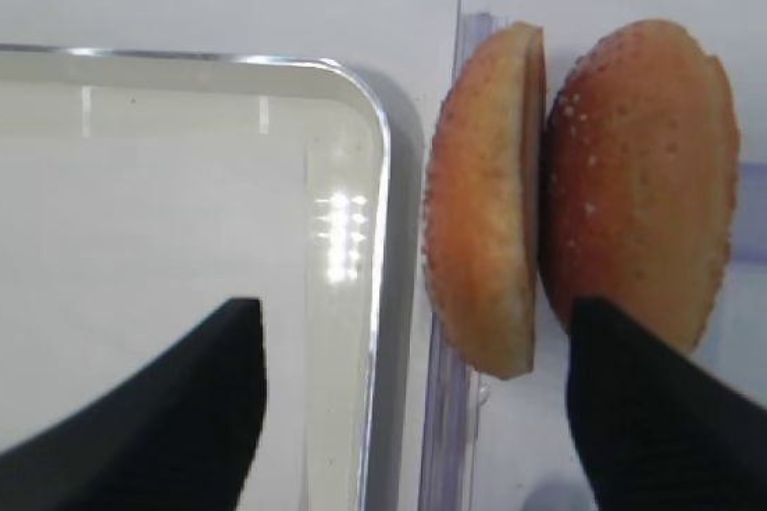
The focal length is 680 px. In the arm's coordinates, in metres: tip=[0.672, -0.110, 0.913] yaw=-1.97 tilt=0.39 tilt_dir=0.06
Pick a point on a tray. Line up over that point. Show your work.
Tray: pixel (186, 181)
Spot straight below the gripper: (442, 305)
Error right in the image ≈ -0.108 m
Error up in the image ≈ 0.028 m
Image right, in the arm's axes = (cos(yaw), sin(yaw)) = (cos(-1.97), sin(-1.97)) = (-0.389, -0.921)
Image up, in the arm's axes = (-sin(yaw), cos(yaw)) = (0.921, -0.389)
Move = error right × image right + error up × image up = -0.108 × (-0.389, -0.921) + 0.028 × (0.921, -0.389) = (0.068, 0.089) m
New position = tip + move = (0.672, -0.110) + (0.068, 0.089) = (0.740, -0.021) m
Length of the move = √(0.068² + 0.089²) = 0.112 m
Lined up already (within 0.02 m)? 0.112 ≥ 0.02, so no
